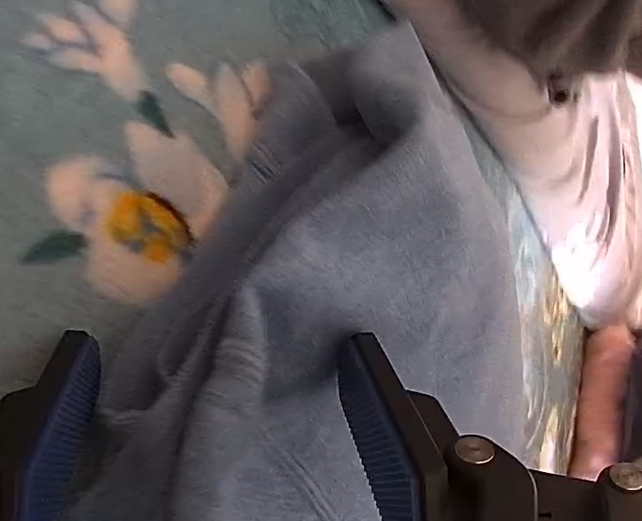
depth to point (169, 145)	142mm
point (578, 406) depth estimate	531mm
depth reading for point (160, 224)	138mm
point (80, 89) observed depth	121mm
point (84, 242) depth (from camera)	120mm
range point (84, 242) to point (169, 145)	38mm
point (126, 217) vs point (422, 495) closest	point (422, 495)
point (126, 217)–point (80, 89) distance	35mm
